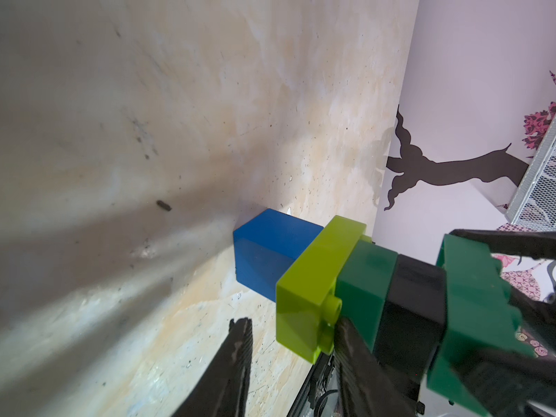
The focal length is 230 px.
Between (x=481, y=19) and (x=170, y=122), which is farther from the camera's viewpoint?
(x=481, y=19)

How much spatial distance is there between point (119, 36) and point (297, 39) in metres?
0.097

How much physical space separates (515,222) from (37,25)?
2.338 ft

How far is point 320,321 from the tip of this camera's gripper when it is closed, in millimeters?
17

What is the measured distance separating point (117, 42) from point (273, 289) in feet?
0.354

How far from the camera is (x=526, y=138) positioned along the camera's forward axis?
0.432 meters

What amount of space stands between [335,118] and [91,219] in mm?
186

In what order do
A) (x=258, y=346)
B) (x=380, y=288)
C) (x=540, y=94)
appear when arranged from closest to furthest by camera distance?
(x=380, y=288) < (x=258, y=346) < (x=540, y=94)

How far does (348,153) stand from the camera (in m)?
0.260

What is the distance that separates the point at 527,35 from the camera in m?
0.390

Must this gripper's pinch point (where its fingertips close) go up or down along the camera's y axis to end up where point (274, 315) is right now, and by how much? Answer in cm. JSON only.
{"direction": "down", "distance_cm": 3.4}

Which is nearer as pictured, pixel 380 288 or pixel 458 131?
pixel 380 288

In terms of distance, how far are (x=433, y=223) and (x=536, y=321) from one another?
1.721 feet

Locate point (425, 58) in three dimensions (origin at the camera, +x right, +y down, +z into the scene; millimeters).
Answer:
(321, -304, 479)

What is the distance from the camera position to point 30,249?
5.9 cm

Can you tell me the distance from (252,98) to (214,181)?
0.042 meters

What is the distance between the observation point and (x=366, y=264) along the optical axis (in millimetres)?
101

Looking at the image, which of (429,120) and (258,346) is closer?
(258,346)

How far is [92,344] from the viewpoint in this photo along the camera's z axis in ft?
0.256

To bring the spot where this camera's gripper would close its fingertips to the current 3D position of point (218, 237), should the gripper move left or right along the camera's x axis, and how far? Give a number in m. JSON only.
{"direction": "left", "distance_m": 0.034}

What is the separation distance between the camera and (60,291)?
67 mm

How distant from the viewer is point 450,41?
1.468ft

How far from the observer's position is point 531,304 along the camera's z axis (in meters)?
0.123

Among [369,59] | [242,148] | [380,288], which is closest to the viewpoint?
[380,288]

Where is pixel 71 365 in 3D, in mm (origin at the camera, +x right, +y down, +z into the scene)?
(-62, 44, 74)

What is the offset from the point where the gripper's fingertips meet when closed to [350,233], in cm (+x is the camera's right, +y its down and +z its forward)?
(3.3, -3.5, 2.4)

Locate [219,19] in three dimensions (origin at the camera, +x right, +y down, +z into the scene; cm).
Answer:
(-2.1, -6.6, 8.5)
